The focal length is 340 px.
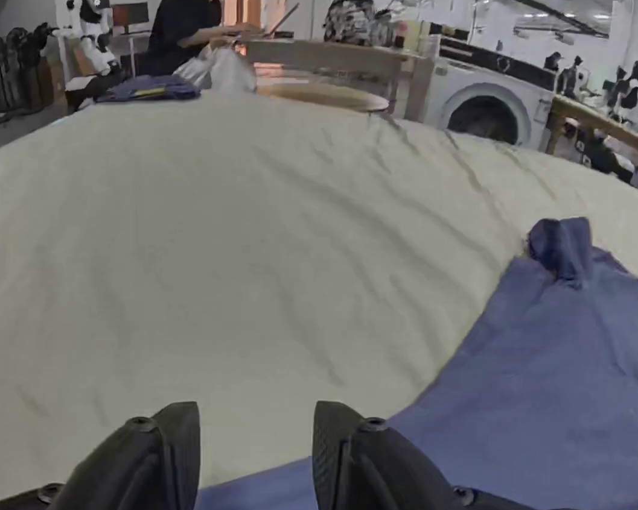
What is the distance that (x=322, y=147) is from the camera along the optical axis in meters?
0.603

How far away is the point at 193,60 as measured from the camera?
1401 millimetres

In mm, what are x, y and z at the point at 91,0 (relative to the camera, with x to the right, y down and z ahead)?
(-2070, -2551, 2214)

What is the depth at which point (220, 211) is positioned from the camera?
0.382 m

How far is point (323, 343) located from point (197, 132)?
0.498 m

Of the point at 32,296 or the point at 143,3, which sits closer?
the point at 32,296

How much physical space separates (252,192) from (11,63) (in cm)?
484.8

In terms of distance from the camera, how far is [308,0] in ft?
16.070

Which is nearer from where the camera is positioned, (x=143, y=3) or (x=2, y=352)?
(x=2, y=352)

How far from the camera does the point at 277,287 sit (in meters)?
0.303

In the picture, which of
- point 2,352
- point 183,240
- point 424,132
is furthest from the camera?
point 424,132

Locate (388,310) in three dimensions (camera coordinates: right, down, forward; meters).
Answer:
(0.063, 0.049, 0.305)

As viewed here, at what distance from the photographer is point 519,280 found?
0.367 m

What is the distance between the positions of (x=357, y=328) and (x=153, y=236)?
22.4 centimetres

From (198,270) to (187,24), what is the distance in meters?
1.548

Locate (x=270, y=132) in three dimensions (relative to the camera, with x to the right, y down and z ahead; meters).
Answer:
(-0.089, -0.241, 0.642)

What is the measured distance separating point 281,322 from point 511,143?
1602 millimetres

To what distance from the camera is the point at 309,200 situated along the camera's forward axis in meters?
0.434

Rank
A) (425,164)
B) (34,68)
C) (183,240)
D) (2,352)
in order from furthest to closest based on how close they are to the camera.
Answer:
1. (34,68)
2. (425,164)
3. (183,240)
4. (2,352)

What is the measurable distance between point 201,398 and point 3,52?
5.064 meters

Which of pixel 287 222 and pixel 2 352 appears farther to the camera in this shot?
pixel 287 222

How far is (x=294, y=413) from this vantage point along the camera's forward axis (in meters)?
0.215

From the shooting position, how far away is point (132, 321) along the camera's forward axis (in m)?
0.242
